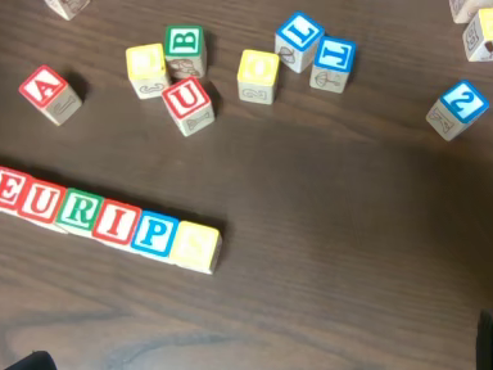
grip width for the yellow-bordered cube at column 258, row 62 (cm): 3.0
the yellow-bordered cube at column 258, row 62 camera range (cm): 33.1
